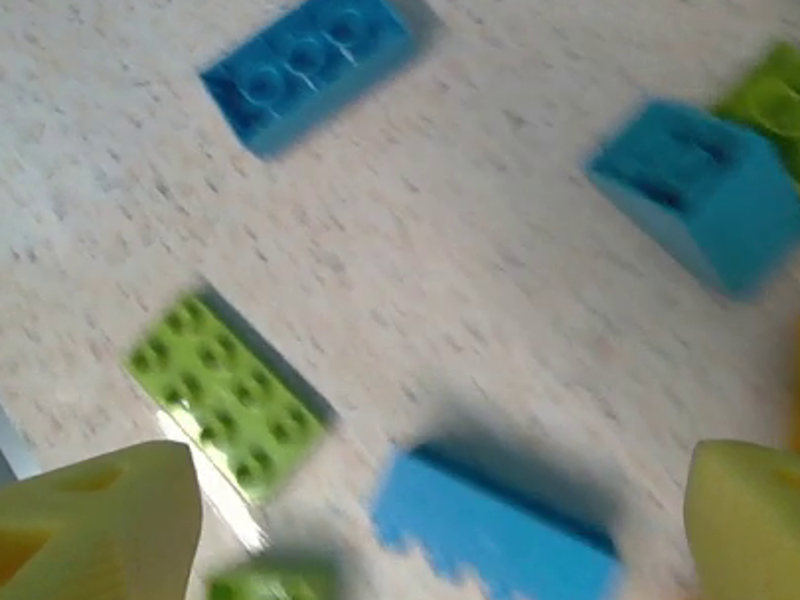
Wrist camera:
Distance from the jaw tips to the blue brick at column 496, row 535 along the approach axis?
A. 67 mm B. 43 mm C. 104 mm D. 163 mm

A

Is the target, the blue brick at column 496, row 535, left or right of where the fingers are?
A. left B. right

B

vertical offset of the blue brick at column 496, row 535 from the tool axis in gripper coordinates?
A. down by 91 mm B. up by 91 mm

A

